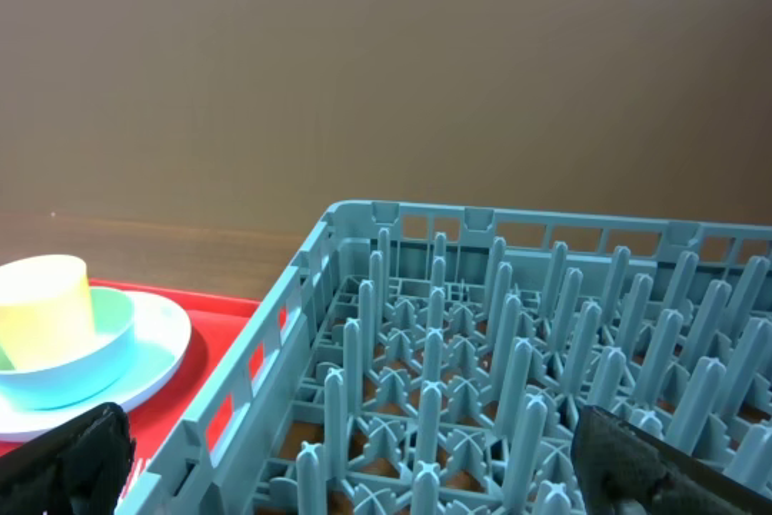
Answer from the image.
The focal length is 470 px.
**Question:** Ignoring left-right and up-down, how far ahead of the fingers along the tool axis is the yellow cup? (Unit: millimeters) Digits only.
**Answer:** 213

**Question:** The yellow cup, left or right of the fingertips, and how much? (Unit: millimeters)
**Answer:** left by 228

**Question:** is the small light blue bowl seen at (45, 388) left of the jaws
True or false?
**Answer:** True

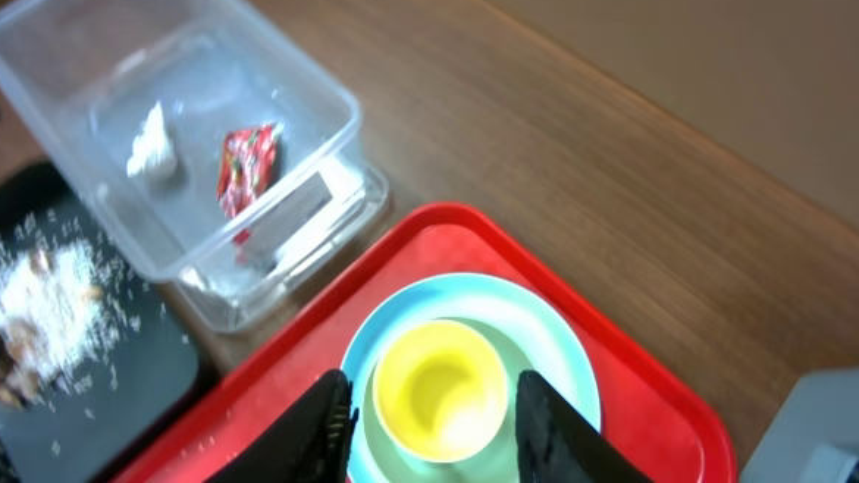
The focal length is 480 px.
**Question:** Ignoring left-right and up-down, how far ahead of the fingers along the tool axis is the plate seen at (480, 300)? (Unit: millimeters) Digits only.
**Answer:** 242

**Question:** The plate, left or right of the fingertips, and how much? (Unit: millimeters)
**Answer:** right by 37

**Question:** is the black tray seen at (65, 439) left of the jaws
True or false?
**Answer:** True

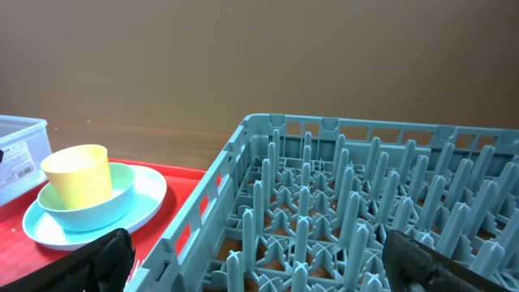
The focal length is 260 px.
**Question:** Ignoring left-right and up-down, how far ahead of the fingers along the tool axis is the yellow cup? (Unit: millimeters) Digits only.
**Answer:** 229

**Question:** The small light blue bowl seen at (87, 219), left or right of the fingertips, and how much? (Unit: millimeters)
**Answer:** left by 209

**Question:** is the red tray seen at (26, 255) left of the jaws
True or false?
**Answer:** True

